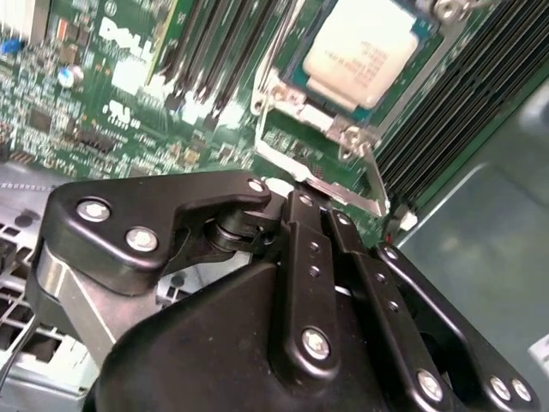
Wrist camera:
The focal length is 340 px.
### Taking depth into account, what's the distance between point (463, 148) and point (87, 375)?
~24.4 cm

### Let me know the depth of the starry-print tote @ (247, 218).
no starry-print tote visible

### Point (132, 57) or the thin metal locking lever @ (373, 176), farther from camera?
the thin metal locking lever @ (373, 176)

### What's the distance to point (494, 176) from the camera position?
~17.5 cm

